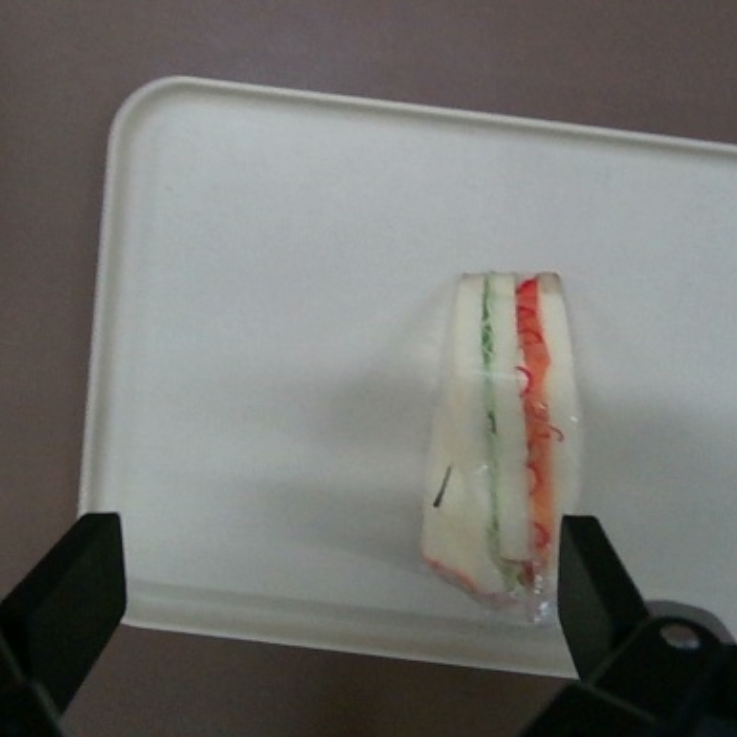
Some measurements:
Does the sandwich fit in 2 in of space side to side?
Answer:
No
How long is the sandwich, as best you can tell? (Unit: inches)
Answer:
5.7 in
